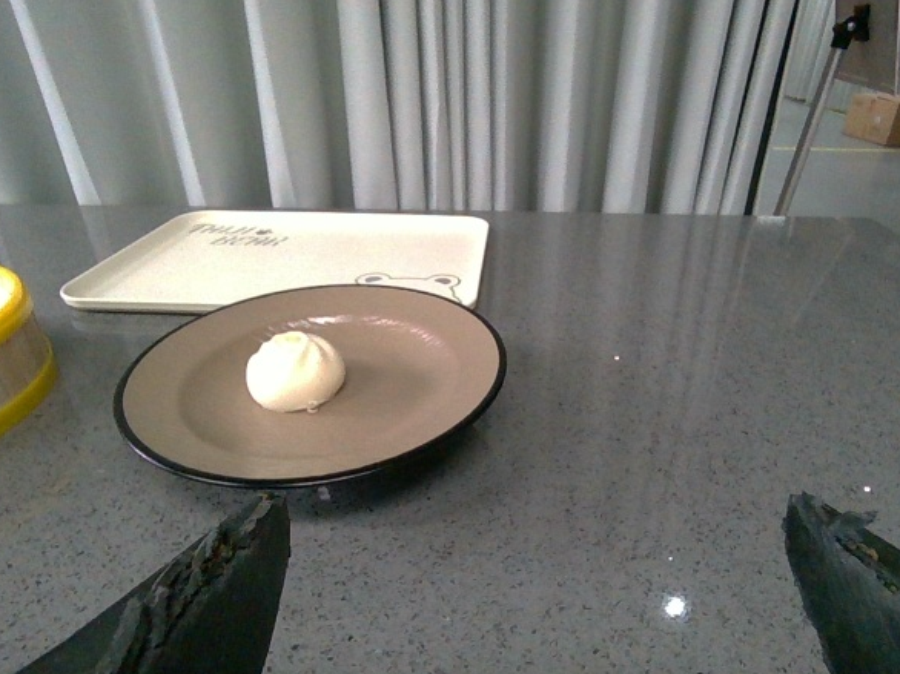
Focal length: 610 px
Query: is the beige plate at [426, 361] left of the gripper?
Result: Yes
Query: The location of the beige plate at [426, 361]: how do I move the yellow-rimmed steamer basket at [19, 372] there, using the camera's left/right, up/down and forward/back?
Result: 0.264 m right, then 0.007 m up, then 0.012 m forward
